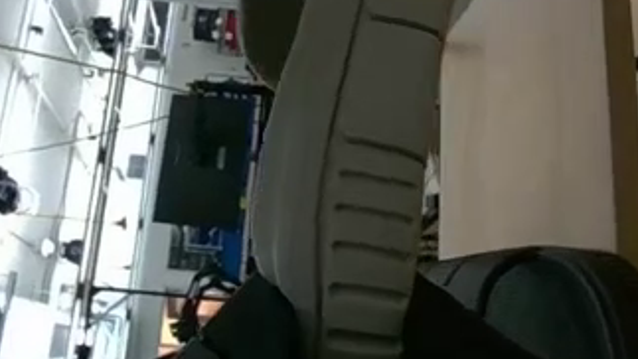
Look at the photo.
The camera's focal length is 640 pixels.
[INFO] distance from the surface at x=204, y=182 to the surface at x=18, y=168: 2.15 m.
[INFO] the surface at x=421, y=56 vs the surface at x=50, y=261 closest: The surface at x=421, y=56.
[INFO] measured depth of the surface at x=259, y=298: 0.09 m.
